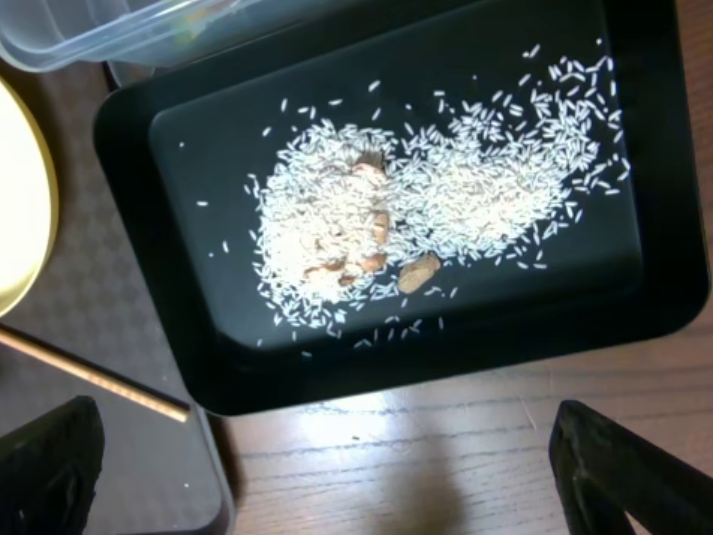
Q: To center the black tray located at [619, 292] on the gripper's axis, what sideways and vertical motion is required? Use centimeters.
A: right 16.2 / down 5.3
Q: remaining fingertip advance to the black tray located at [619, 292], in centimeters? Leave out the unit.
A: 16.3
